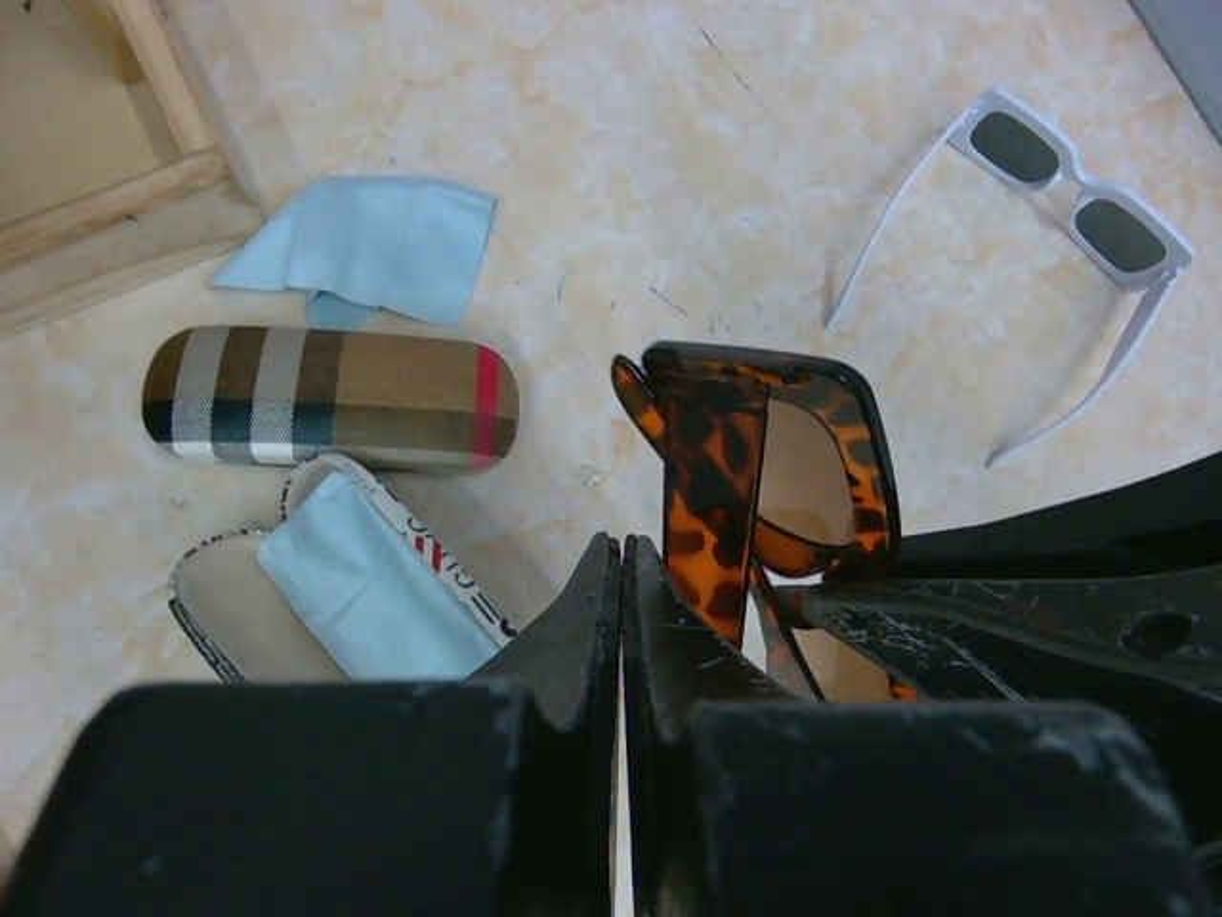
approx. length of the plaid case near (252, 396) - 158 mm
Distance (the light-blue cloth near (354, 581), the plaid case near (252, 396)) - 90 mm
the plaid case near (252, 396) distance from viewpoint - 312 mm
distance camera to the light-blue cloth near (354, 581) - 326 mm
